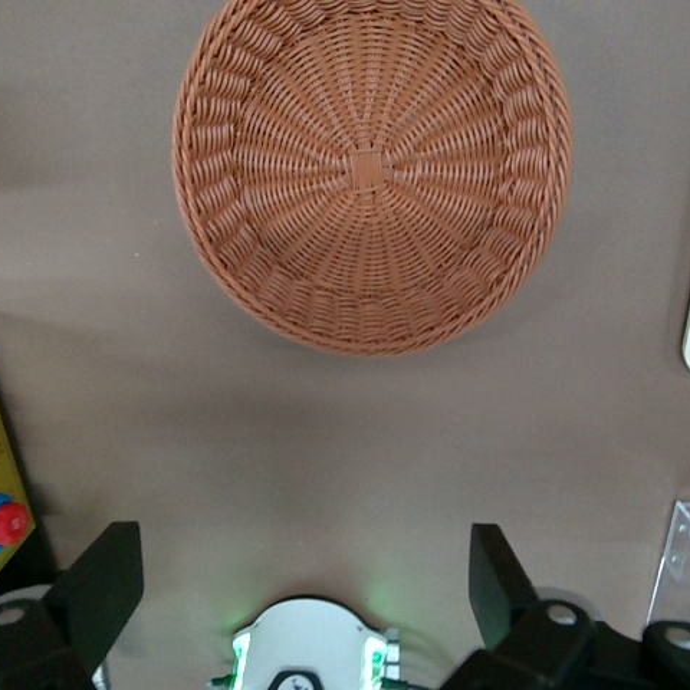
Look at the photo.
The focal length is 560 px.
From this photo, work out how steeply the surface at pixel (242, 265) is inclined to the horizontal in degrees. 59°
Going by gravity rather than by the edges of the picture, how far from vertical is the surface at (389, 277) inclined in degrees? 87°
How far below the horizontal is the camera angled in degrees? 66°
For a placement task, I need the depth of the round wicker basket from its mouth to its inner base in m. 0.05 m
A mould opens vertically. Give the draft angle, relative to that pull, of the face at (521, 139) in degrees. 26°
